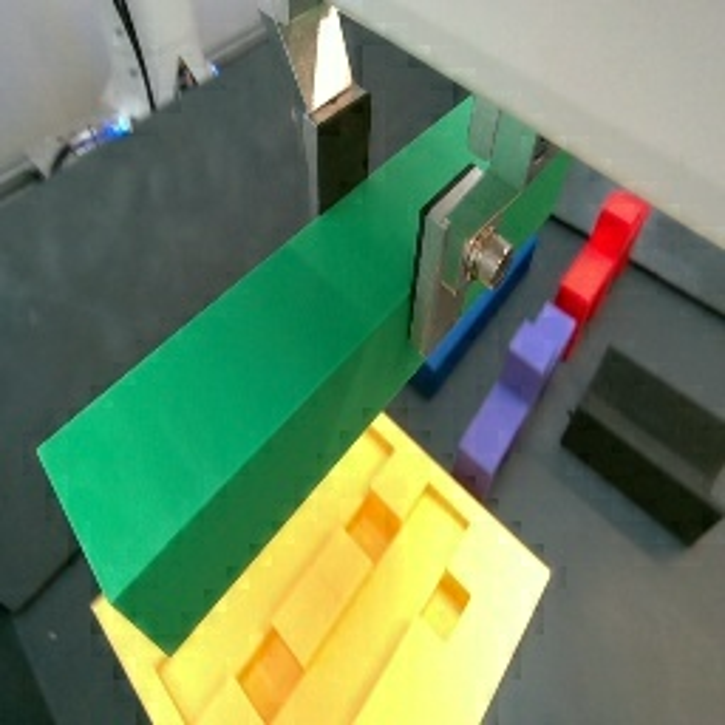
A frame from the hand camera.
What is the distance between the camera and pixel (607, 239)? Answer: Roughly 17.5 inches.
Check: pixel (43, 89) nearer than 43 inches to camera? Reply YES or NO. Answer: YES
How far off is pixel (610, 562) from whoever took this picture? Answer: The camera is 14.5 inches from pixel (610, 562).
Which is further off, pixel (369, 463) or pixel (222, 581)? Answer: Pixel (369, 463), I'd say.
